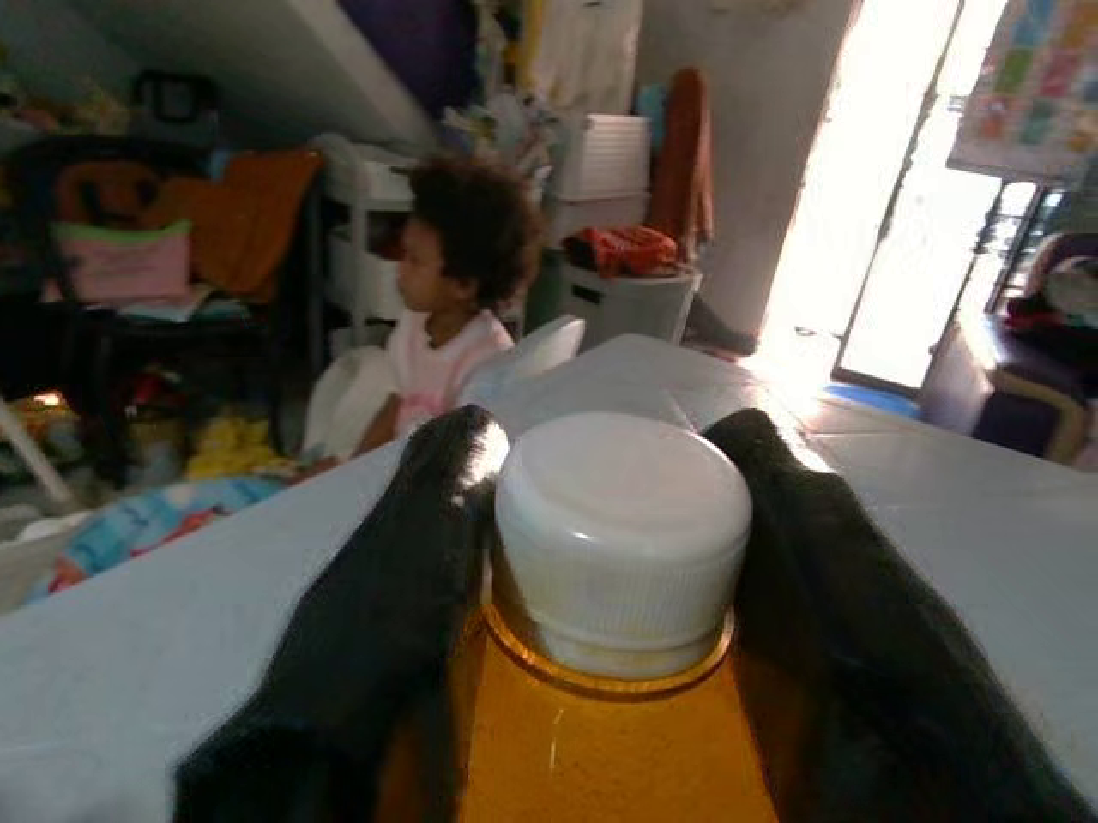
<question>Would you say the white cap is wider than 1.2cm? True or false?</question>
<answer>True</answer>
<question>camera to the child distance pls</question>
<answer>It's roughly 95.2cm from the lens.</answer>
